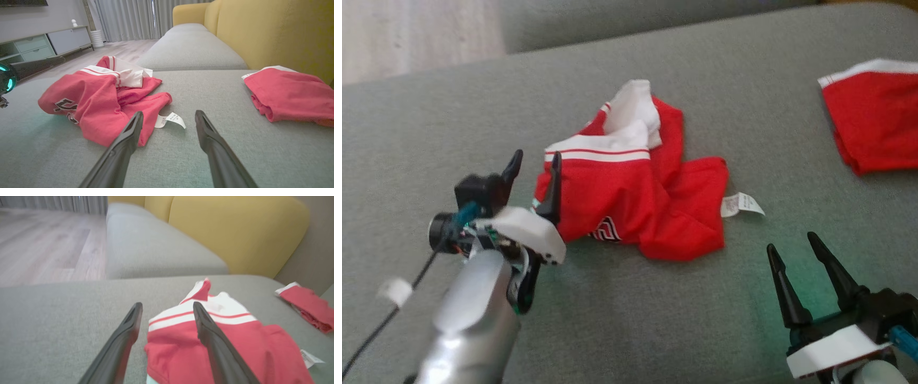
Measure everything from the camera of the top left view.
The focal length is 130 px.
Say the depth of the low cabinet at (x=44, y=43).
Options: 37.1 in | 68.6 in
68.6 in
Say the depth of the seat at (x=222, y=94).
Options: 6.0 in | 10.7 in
10.7 in
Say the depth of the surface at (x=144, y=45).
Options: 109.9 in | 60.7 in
109.9 in
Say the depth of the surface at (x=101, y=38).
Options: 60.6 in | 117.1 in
117.1 in
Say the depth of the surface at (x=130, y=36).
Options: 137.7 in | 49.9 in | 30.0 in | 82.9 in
137.7 in
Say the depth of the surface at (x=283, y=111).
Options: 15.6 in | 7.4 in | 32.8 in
7.4 in
